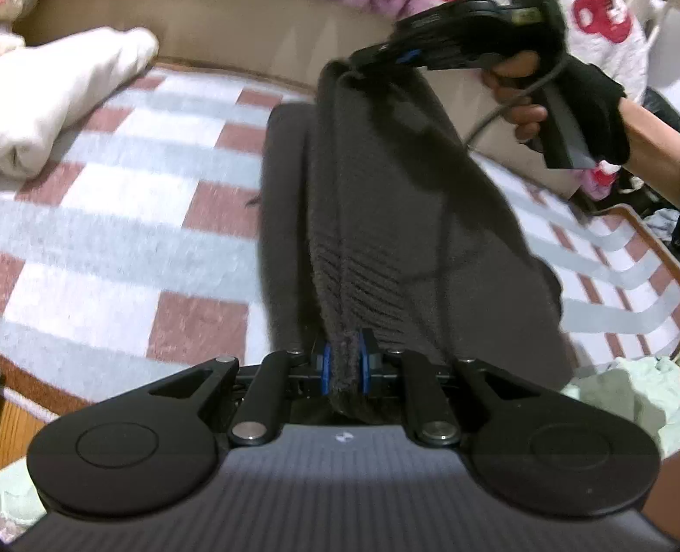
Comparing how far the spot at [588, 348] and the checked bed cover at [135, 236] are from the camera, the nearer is the checked bed cover at [135, 236].
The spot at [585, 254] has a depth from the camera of 22.6 in.
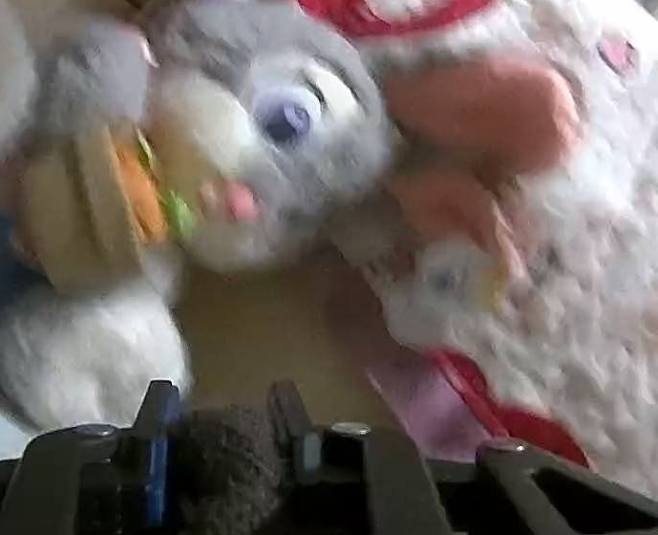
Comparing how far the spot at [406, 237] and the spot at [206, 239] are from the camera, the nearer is the spot at [206, 239].
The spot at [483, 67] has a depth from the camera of 18.8 in.
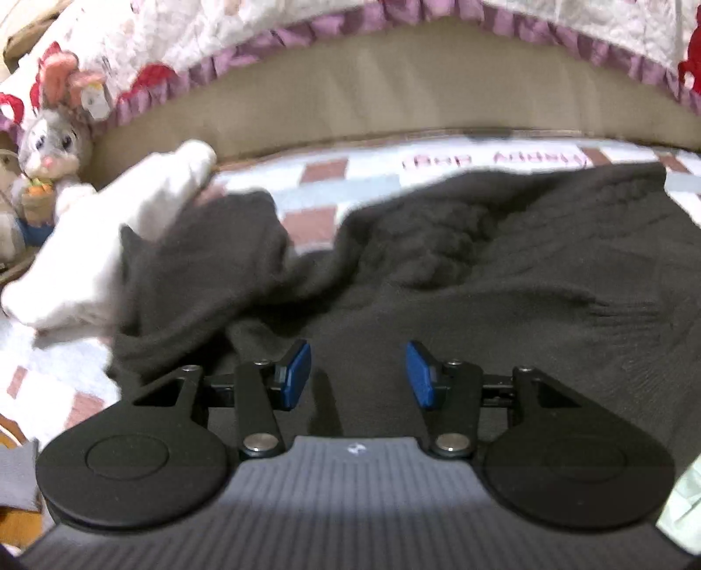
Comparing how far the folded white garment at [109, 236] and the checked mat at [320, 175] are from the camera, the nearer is the folded white garment.
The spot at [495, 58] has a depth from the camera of 15.1 in.
